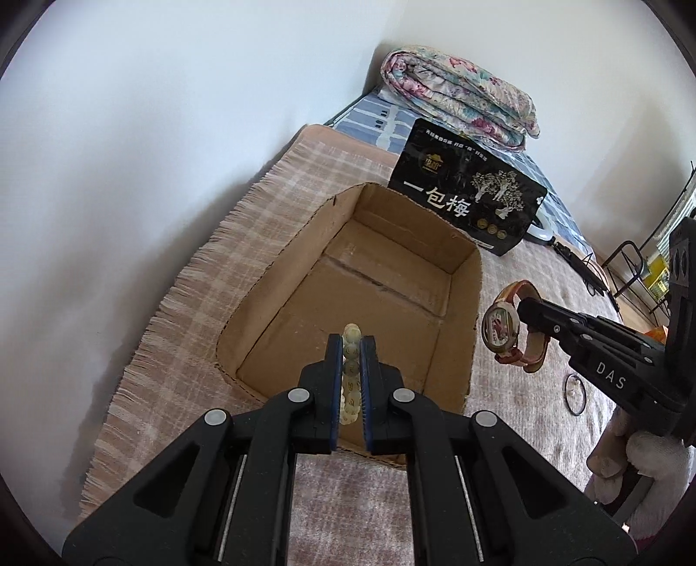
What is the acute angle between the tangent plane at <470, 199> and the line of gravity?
13°
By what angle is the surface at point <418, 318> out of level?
3°
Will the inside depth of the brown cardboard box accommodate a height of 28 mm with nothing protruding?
yes
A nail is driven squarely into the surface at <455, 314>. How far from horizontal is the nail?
9°
